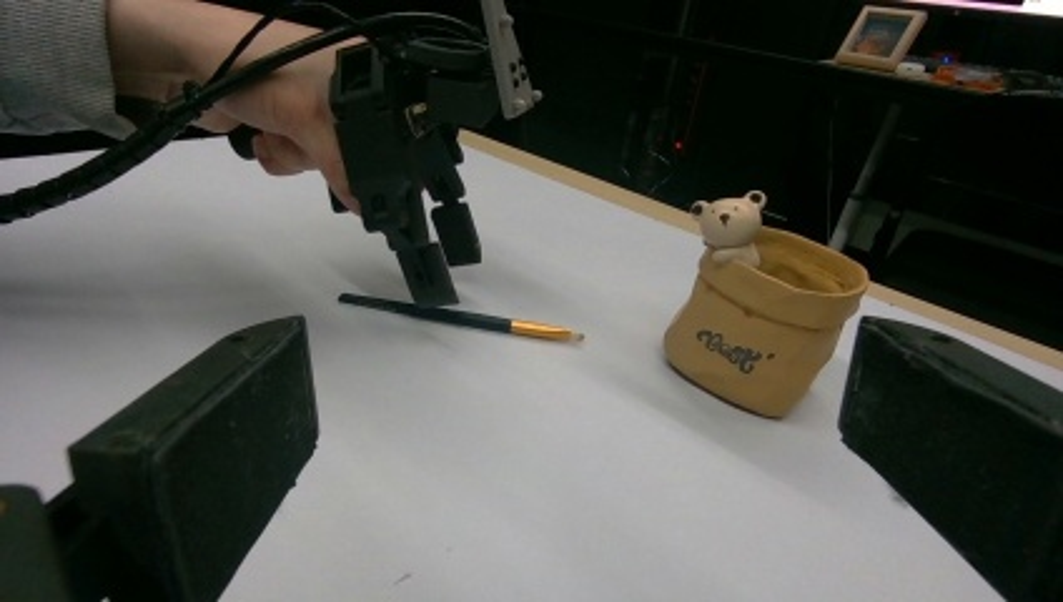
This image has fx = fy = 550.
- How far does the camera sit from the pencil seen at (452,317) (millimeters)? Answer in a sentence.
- Seen from the camera, the pencil seen at (452,317) lies at a depth of 326 mm.
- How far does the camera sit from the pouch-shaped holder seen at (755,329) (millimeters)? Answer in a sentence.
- Seen from the camera, the pouch-shaped holder seen at (755,329) lies at a depth of 262 mm.
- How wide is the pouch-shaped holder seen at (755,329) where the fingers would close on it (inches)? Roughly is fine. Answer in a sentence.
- The breadth of the pouch-shaped holder seen at (755,329) is about 3 in.
